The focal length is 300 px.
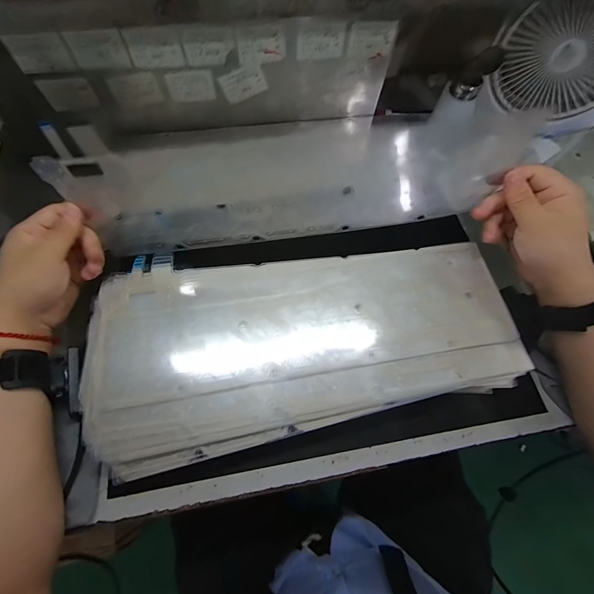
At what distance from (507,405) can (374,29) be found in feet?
1.565

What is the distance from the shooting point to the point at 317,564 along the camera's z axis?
41.8cm

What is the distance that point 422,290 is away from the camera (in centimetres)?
34.2

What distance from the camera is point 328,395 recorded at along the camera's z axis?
300mm

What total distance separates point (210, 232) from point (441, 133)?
403 mm

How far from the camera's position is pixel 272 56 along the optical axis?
1.258 feet

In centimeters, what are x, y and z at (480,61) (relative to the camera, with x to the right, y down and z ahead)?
(25.9, -33.1, 42.7)

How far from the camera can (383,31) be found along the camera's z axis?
1.233ft

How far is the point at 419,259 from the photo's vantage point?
35.6 cm

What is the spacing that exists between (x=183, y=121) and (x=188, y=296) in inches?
11.09

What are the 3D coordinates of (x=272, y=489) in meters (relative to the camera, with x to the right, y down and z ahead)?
(-0.024, 0.195, 0.309)

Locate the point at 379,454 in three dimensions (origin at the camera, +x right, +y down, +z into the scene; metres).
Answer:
(0.088, 0.169, 0.325)

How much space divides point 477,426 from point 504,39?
0.528 m

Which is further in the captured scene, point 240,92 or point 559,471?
point 559,471

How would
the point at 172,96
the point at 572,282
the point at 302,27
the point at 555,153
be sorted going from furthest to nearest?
the point at 555,153 > the point at 172,96 > the point at 302,27 > the point at 572,282

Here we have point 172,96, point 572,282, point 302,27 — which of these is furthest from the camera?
point 172,96

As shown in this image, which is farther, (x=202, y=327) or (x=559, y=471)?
(x=559, y=471)

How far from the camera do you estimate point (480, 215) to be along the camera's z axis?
0.325 metres

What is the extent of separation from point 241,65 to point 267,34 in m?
0.047

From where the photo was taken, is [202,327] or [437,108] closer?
[202,327]

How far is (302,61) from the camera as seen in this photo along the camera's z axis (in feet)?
1.289

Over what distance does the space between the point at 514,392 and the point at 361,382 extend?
20.0 cm

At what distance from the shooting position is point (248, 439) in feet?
0.949
